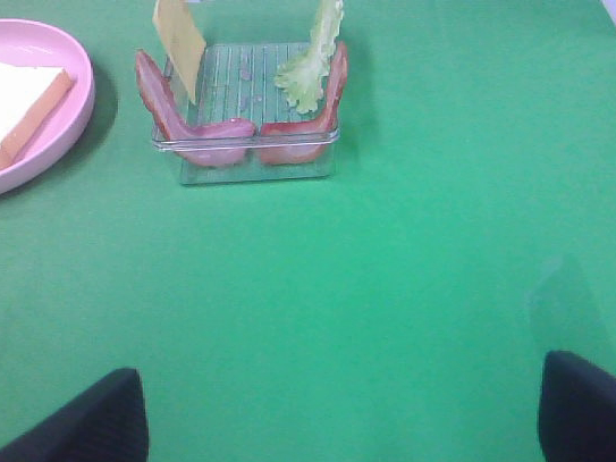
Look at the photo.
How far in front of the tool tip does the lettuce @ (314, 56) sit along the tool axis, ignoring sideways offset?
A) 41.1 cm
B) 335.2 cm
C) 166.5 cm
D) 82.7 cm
A
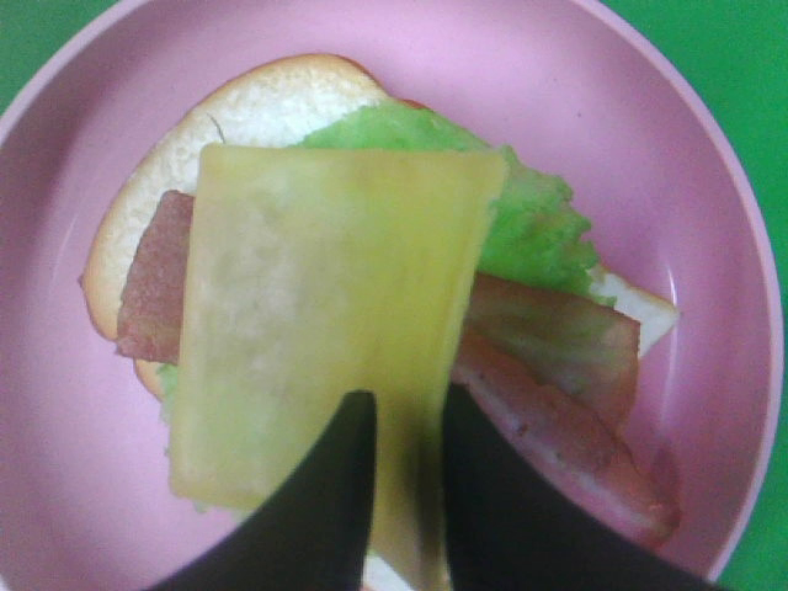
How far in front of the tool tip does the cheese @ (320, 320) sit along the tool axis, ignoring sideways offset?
1.1 cm
